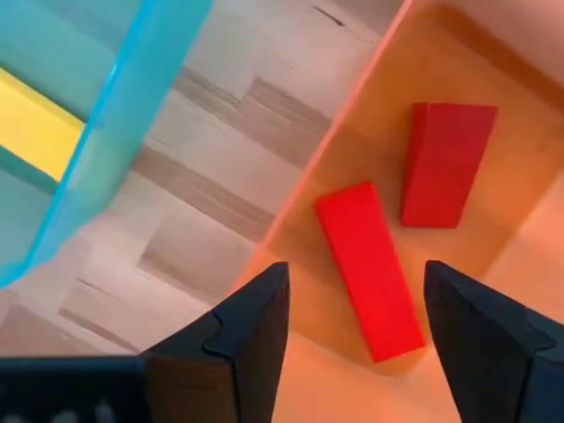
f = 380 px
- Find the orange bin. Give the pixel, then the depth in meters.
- (552, 235), 0.186 meters
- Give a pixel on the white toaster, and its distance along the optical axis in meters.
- This photo doesn't show any white toaster.
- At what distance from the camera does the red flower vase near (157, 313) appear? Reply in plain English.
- This photo doesn't show any red flower vase.
